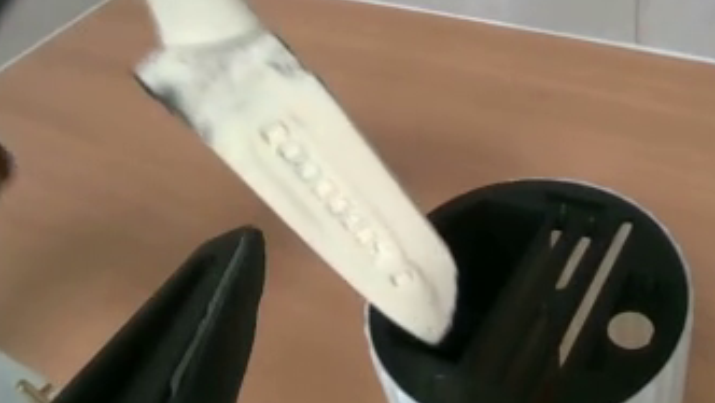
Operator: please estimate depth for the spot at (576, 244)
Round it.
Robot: It's about 33 cm away.
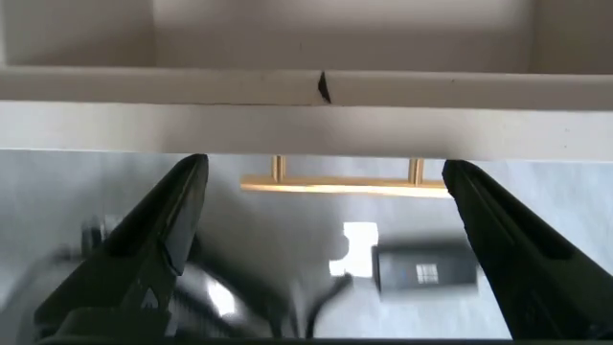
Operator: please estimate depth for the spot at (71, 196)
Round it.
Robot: It's about 74 cm away.
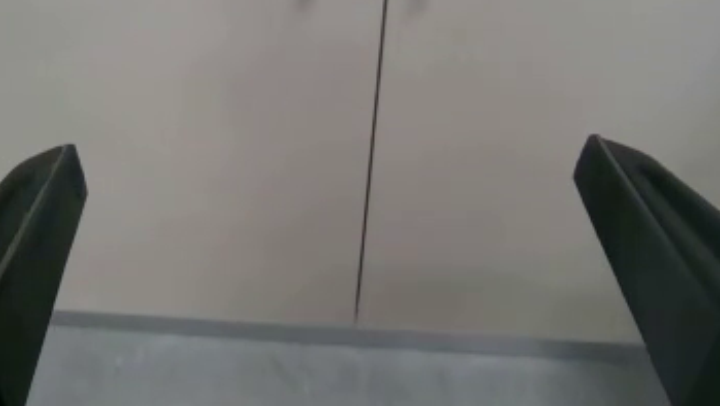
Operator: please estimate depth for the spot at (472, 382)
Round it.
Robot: It's about 90 cm away.
